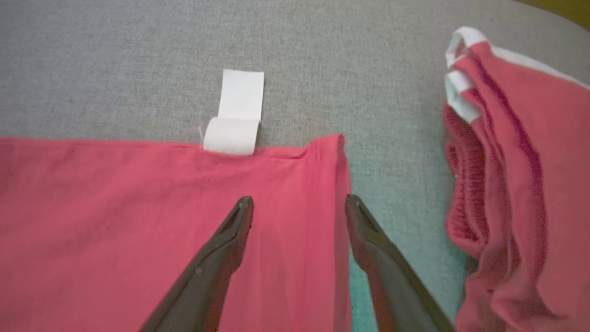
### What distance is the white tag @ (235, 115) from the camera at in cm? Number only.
13.3

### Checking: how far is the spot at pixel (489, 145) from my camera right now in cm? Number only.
9.1

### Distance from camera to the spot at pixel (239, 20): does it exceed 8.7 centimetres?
Yes

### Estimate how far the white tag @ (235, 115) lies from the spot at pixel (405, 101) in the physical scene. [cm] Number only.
10.6

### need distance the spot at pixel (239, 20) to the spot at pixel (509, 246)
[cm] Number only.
19.8

